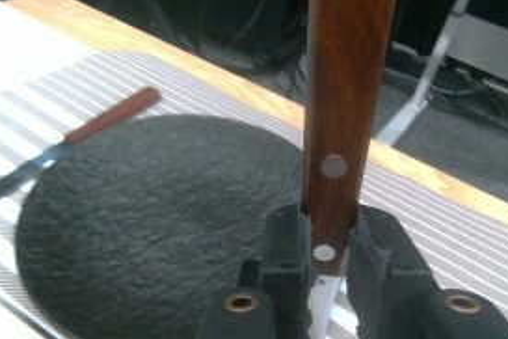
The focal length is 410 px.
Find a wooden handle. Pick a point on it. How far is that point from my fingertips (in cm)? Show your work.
Where the fingertips would meet: pixel (319, 243), depth ≈ 11.2 cm
Wooden handle: pixel (350, 19), depth ≈ 6.8 cm
Ahead = object depth - fingertip depth = 6.8 - 11.2 = -4.4 cm
Right of the fingertips ≈ 0.2 cm
Down from the fingertips ≈ -4.0 cm
Total distance = √(ahead² + right² + down²) = √((-4.4)² + 0.2² + (-4.0)²) = 5.9 cm
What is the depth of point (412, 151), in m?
1.475
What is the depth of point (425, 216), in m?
0.338
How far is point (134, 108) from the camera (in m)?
0.352
